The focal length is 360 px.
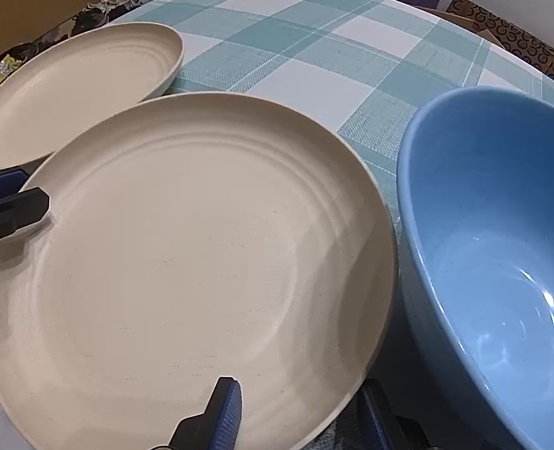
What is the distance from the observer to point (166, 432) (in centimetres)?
11.5

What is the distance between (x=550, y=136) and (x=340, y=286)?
0.427 feet

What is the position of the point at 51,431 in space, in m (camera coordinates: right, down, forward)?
(-0.092, 0.075, 0.104)

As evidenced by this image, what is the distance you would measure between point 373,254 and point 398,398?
6.5 centimetres

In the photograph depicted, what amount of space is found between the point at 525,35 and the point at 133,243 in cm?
121.1

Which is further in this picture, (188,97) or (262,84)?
(262,84)

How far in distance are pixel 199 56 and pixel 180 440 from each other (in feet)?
0.983

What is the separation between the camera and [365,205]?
6.17 inches

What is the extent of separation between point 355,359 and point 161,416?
79mm

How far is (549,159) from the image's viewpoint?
14.2 centimetres

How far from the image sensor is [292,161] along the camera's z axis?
184 millimetres

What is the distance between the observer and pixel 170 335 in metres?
0.142

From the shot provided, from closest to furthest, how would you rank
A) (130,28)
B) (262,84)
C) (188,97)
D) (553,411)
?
(553,411), (188,97), (262,84), (130,28)

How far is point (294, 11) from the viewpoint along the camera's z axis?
1.167ft

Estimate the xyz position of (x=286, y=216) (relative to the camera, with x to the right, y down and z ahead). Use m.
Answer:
(0.005, -0.004, 0.173)

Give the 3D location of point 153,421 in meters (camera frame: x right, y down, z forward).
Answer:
(-0.050, 0.074, 0.118)

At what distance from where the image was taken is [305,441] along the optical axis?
9.7 cm

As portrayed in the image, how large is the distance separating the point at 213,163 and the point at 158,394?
0.390 feet

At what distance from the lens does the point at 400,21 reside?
36.3cm

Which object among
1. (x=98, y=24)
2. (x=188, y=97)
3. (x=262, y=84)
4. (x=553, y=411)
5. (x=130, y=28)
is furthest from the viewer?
(x=98, y=24)

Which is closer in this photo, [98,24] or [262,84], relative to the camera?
[262,84]

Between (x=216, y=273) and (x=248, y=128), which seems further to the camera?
(x=248, y=128)

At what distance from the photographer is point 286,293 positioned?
0.502ft
